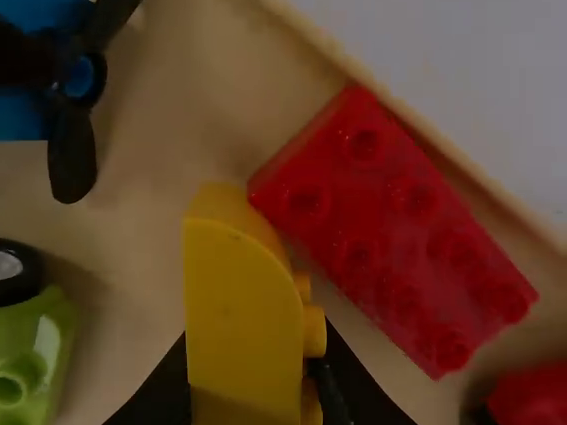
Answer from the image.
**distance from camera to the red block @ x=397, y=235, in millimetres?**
91 millimetres.

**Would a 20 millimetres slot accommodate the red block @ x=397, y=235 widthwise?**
No.

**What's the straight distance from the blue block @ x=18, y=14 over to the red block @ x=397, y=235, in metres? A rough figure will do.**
0.09 metres.

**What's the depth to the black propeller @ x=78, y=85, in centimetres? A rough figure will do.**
8 centimetres.

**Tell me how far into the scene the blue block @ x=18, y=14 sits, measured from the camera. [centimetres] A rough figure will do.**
7 centimetres.

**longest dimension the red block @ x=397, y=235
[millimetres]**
71 millimetres.

